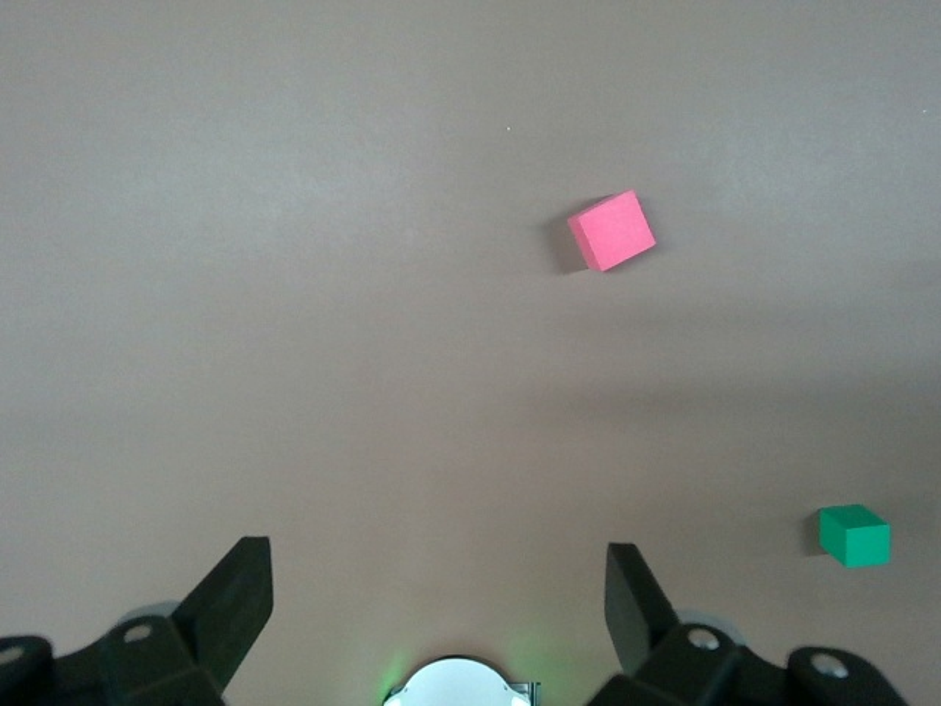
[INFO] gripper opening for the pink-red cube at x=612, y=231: 7.0 cm
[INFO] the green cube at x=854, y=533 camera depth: 63.9 cm
